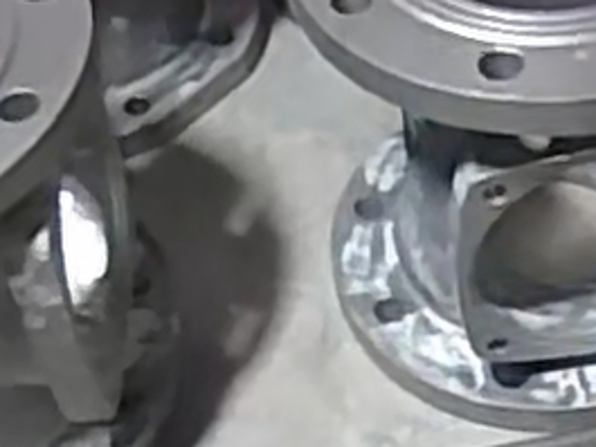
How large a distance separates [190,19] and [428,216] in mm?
288

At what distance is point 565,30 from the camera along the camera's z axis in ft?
1.978

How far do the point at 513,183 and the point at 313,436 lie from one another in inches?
8.41

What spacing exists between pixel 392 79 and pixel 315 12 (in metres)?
0.056

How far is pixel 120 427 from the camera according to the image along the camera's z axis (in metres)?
0.767

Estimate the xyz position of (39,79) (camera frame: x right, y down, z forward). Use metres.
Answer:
(-0.113, -0.063, 0.624)

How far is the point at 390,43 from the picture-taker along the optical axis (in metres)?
0.613

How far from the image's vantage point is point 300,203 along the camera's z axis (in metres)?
0.899

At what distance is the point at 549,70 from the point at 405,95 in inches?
2.47

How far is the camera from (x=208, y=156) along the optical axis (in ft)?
3.071

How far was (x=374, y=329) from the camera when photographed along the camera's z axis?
79.4cm

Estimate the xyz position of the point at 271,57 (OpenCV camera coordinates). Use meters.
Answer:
(-0.018, -0.115, 0.972)

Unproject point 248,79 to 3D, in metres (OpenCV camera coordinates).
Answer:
(-0.034, -0.099, 0.969)

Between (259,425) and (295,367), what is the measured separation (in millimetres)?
46

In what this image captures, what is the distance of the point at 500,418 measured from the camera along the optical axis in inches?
29.78

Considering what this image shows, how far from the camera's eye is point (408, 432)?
2.534 feet

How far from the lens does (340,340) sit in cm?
82.5
